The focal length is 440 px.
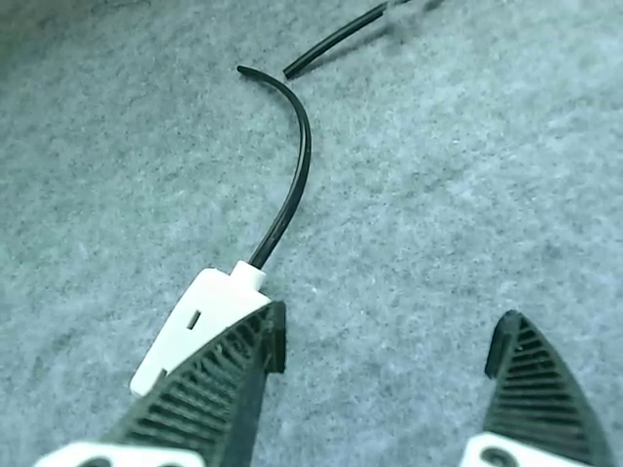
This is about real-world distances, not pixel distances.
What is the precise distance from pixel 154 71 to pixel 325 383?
0.190 m

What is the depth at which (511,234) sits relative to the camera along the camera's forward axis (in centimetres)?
14.8

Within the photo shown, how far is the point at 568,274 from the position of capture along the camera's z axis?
0.454 feet

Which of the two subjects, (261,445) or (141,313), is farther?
(141,313)

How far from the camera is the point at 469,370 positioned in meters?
0.138

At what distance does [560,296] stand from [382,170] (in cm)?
7.6

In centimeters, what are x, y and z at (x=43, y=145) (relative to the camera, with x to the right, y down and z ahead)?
(-15.7, -5.0, 24.6)

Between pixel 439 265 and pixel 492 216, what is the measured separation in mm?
25

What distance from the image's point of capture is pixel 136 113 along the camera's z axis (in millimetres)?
231

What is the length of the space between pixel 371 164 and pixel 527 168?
56 mm

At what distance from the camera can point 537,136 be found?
158 mm

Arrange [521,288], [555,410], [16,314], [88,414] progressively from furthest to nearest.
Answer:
[16,314] → [88,414] → [521,288] → [555,410]

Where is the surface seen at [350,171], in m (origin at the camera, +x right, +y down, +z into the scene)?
(0.011, -0.025, 0.176)

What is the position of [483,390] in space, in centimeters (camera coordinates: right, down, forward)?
(4.9, 4.8, 13.5)

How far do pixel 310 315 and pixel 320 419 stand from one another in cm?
3.5

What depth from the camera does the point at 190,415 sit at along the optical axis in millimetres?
83

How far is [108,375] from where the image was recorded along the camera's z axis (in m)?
0.178

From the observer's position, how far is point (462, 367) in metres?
0.138

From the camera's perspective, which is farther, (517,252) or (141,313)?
(141,313)

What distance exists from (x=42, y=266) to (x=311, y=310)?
141mm

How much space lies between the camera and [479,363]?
138 mm

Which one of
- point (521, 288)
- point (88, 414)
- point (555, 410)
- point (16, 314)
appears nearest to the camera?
point (555, 410)

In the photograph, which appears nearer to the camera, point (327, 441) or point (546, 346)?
point (546, 346)
